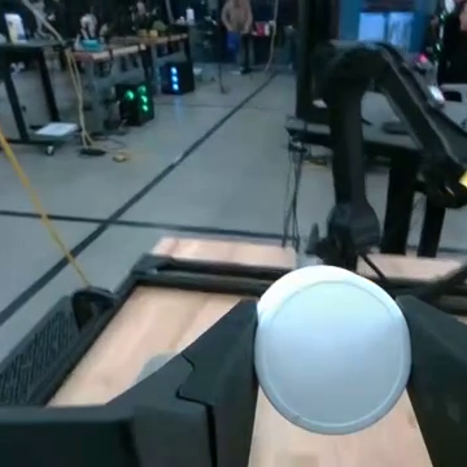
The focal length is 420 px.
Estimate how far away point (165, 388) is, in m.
0.062
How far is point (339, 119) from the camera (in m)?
0.612
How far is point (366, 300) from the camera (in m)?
0.093
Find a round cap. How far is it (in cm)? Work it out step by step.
Pixel: (331, 332)
Opposite edges: (332, 267), (332, 433)
Size in the image = 433 - 267 = 166 px
True size ≈ 3.6 cm
Depth = focal length × true size / size in the image = 420 × 3.6 / 166 = 9.1 cm
